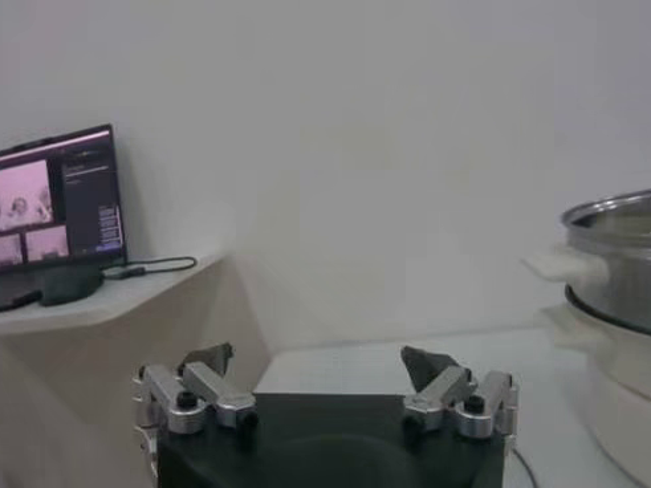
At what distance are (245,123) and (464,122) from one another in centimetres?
35.7

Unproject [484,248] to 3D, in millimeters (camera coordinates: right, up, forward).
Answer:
(252, -8, 708)

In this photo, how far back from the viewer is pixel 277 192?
755 mm

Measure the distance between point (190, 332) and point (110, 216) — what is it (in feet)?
0.86

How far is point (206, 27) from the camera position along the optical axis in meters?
0.73

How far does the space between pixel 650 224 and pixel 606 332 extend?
0.561 ft

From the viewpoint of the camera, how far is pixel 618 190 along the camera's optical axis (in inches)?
26.09

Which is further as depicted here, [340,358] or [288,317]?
[288,317]

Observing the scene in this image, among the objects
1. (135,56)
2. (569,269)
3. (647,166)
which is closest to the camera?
(569,269)

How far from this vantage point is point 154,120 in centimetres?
77.5

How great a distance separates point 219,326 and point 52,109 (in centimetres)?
52.9

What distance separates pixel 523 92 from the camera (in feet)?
2.18

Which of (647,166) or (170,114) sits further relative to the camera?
(170,114)

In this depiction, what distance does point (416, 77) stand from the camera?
687mm

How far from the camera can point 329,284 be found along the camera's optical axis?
2.508 ft

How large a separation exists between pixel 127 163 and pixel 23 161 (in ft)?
0.71

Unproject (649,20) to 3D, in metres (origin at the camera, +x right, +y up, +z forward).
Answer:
(0.447, 0.309, 0.625)

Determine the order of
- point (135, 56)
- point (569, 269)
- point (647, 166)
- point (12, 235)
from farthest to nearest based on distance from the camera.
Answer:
point (12, 235) > point (135, 56) > point (647, 166) > point (569, 269)

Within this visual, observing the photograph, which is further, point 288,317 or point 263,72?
point 288,317

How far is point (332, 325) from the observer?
0.78 metres

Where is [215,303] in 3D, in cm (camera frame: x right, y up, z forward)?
(-20.8, -11.1, 81.2)

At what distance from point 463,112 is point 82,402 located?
94.5cm

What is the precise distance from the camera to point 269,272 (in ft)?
2.56
